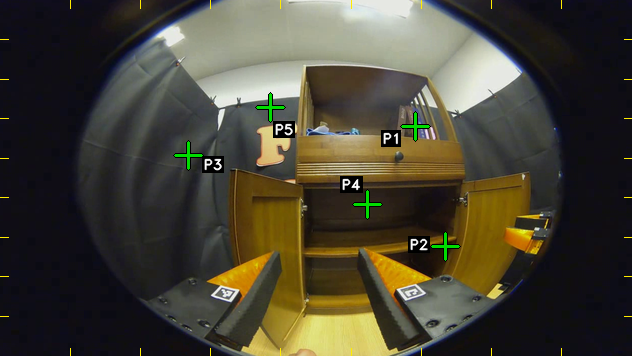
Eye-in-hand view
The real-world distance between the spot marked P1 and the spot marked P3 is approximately 1230 millimeters.
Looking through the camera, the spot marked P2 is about 438 millimeters away.
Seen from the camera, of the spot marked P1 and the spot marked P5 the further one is the spot marked P5.
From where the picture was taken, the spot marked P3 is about 718 millimeters away.
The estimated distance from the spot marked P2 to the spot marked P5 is 1440 millimeters.
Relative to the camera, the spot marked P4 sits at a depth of 762 millimeters.
